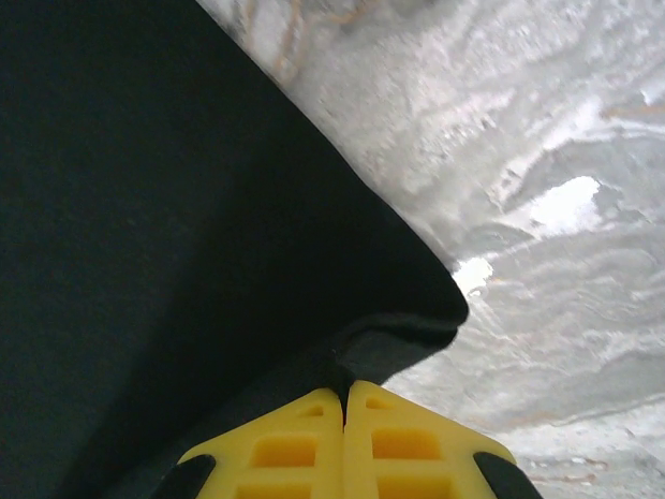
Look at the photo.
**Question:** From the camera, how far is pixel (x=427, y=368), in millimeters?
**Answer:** Around 184 millimeters

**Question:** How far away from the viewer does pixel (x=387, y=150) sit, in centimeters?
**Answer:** Around 14.8 centimeters

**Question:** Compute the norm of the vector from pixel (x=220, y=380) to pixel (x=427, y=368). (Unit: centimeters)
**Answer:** Around 9.2 centimeters

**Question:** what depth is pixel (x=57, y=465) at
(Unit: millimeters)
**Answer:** Around 207 millimeters

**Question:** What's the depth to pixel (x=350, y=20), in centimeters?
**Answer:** Around 13.3 centimeters

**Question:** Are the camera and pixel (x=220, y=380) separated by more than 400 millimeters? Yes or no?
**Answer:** No

